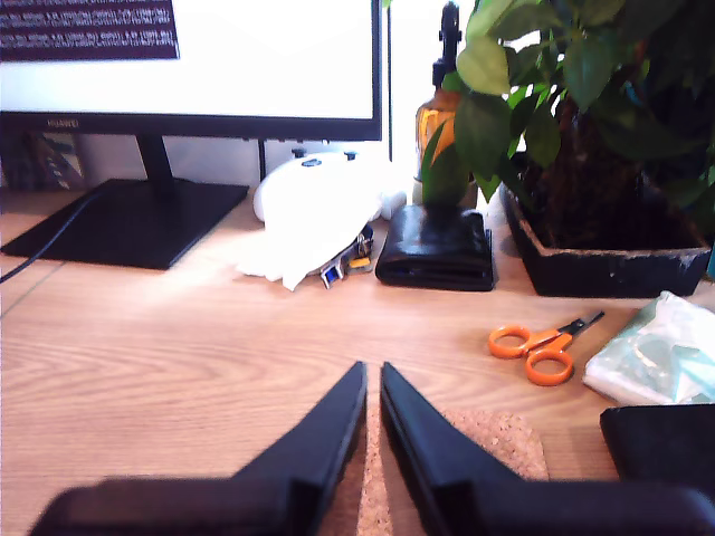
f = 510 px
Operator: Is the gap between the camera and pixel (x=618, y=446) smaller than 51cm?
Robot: Yes.
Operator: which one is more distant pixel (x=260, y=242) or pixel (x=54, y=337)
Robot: It would be pixel (x=260, y=242).
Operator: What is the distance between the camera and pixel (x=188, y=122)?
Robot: Around 40.9cm.
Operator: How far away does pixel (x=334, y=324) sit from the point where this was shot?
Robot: About 36.6cm.
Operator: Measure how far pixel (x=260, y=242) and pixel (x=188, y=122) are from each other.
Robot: Around 12.5cm, point to point.
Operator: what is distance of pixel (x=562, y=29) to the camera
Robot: Around 30.5cm.
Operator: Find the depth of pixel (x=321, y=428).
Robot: Close to 9.4cm.
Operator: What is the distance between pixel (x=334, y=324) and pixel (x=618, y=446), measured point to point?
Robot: I'd say 19.2cm.
